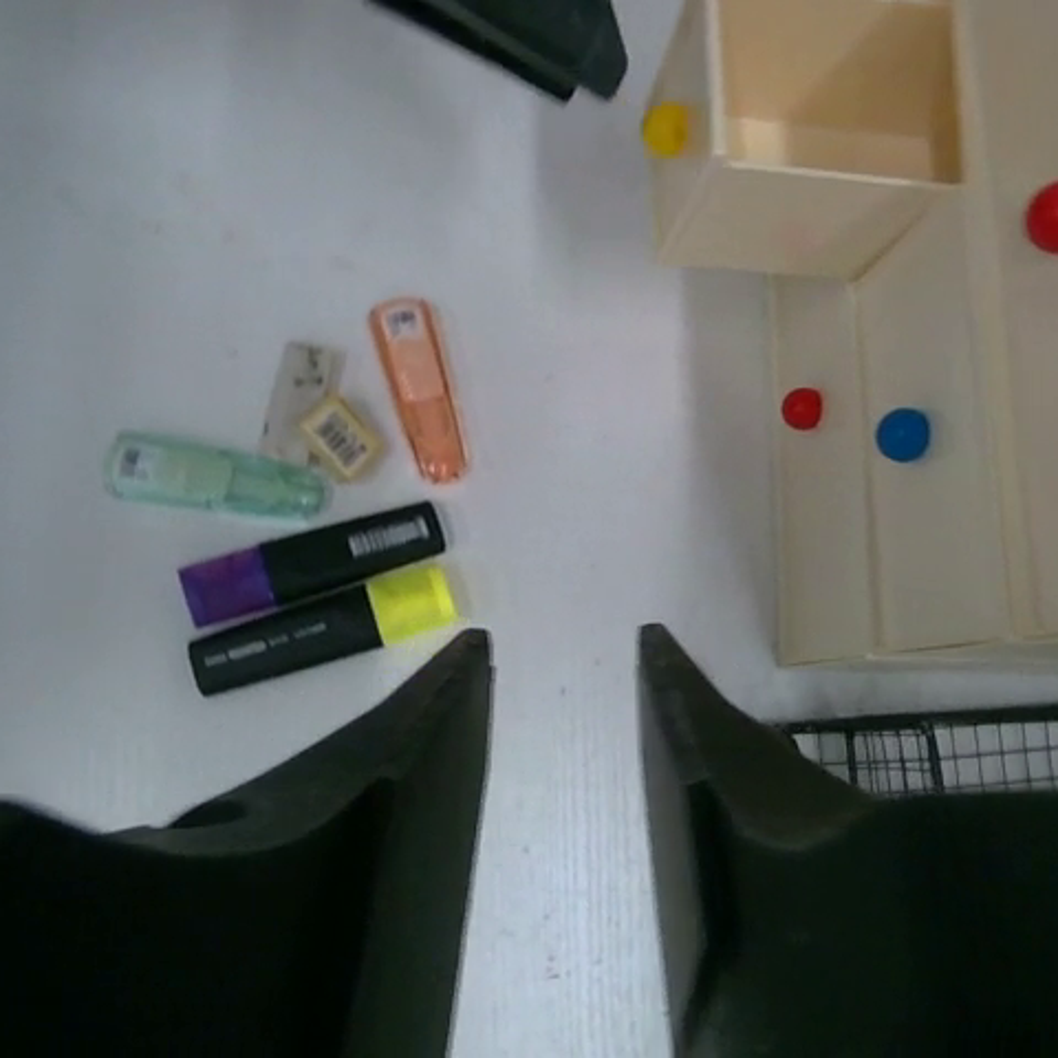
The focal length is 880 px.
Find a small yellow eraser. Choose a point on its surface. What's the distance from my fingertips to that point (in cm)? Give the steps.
Where the fingertips would meet: pixel (564, 648), depth ≈ 14.9 cm
Small yellow eraser: pixel (342, 441), depth ≈ 36.1 cm
Forward = object depth - fingertip depth = 36.1 - 14.9 = 21.2 cm
Right of the fingertips ≈ -9.9 cm
Down from the fingertips ≈ -5.8 cm
Total distance = √(forward² + right² + down²) = √(21.2² + (-9.9)² + (-5.8)²) = 24.1 cm
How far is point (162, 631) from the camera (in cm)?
34.8
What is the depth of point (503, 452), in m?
0.394
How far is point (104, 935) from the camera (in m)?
0.038
